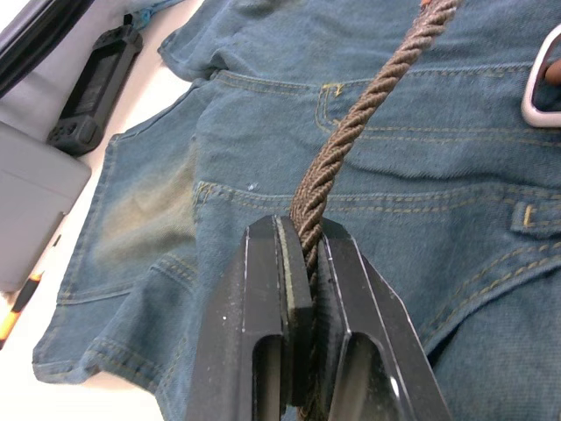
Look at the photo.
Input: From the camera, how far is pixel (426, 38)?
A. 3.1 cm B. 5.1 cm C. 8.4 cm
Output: C. 8.4 cm
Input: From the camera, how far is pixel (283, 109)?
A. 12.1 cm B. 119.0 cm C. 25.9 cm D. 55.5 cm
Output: C. 25.9 cm
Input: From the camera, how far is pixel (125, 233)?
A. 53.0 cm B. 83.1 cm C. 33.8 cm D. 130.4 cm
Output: C. 33.8 cm
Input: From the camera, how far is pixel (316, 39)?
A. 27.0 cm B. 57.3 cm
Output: A. 27.0 cm
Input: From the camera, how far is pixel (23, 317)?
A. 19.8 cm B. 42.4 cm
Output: B. 42.4 cm
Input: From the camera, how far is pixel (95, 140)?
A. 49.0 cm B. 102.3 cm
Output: A. 49.0 cm
